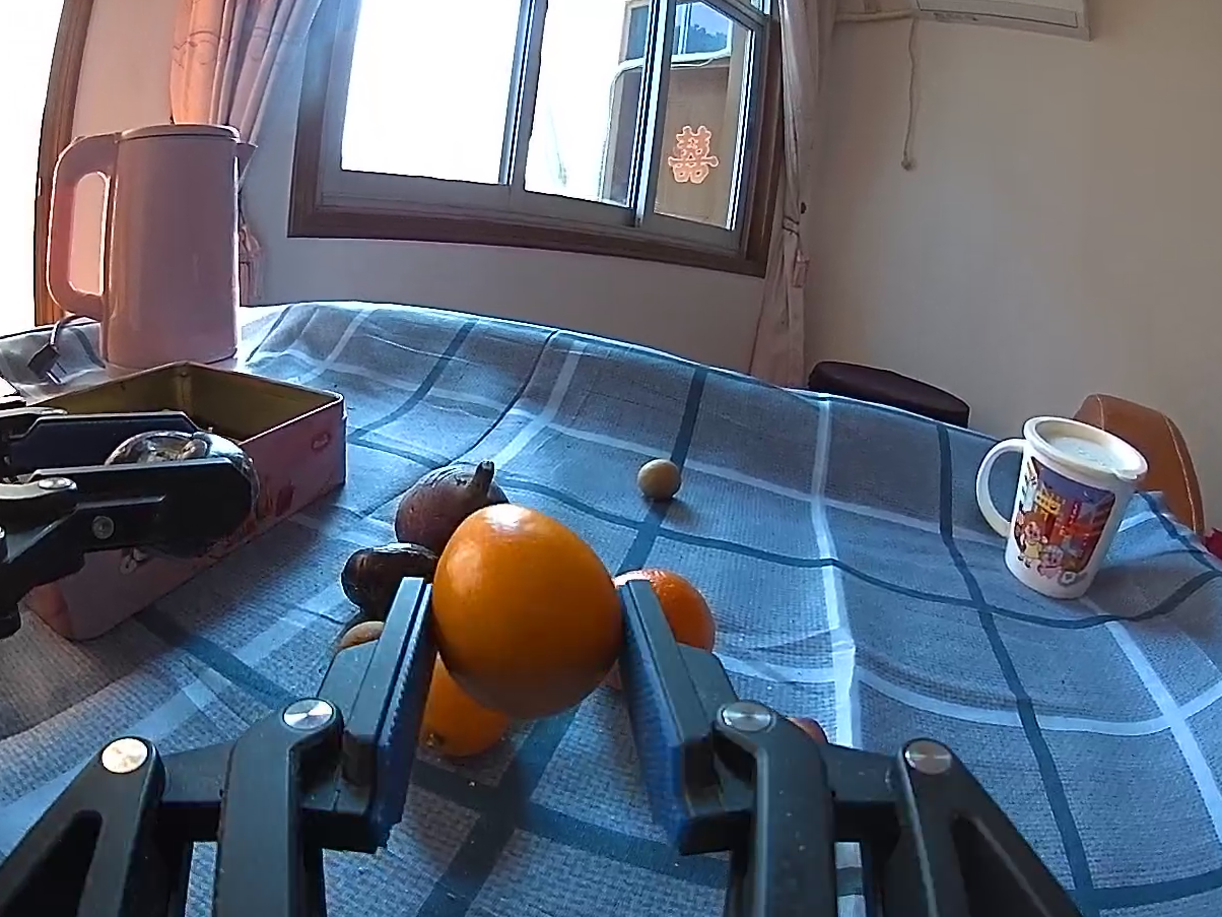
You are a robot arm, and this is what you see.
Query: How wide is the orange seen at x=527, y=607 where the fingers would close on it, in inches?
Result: Roughly 1.5 inches
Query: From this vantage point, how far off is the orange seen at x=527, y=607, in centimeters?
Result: Roughly 10.0 centimeters
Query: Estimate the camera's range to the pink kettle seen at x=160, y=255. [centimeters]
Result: Roughly 46.2 centimeters
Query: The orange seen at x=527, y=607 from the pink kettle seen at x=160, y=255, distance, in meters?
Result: Roughly 0.513 meters
